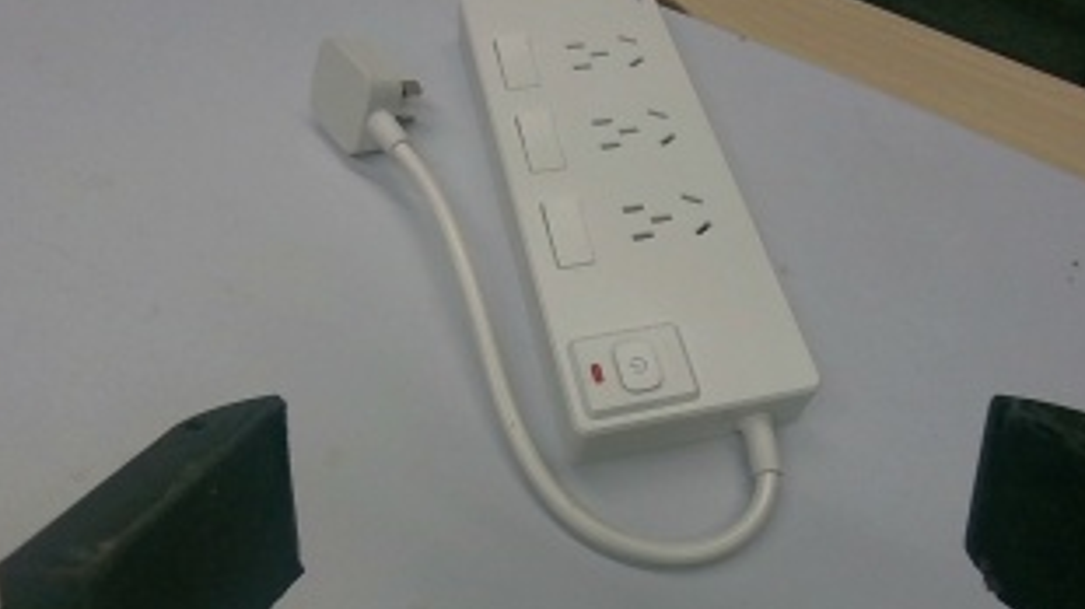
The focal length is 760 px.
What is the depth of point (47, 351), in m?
0.26
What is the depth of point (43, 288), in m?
0.27
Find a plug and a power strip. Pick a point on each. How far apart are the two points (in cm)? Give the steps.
Plug: at (362, 85), depth ≈ 28.5 cm
Power strip: at (680, 355), depth ≈ 25.1 cm
Difference across the image ≈ 15.3 cm
Depth difference = 28.5 − 25.1 = 3.4 cm
Straight-line distance = √(difference across the image² + depth difference²) = √(15.3² + 3.4²) = 15.7 cm
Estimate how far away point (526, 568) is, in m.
0.24
